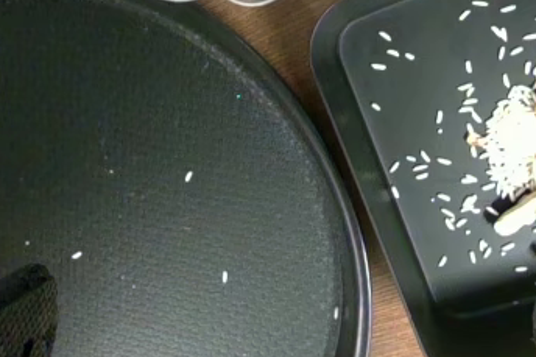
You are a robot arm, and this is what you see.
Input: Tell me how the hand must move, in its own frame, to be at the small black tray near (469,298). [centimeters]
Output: right by 9.2 / down by 13.0 / forward by 12.8
